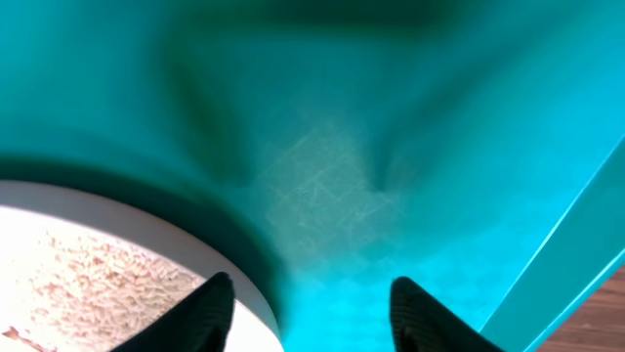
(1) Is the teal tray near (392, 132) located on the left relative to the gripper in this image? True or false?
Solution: False.
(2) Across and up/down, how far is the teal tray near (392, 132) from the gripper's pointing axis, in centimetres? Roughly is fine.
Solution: right 2, then up 4
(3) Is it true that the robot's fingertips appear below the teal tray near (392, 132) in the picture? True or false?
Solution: True.
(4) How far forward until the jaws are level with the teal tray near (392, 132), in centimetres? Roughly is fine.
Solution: 2
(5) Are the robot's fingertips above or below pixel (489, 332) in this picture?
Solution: Above.
